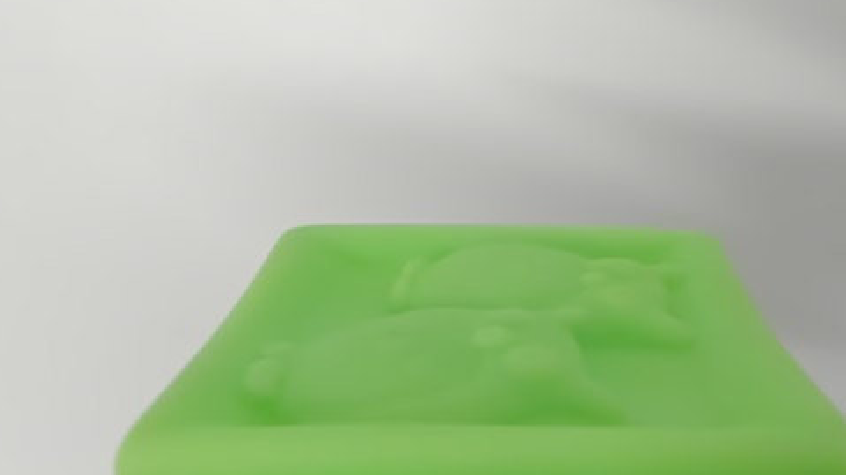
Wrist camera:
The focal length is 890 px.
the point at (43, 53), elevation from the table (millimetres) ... 0
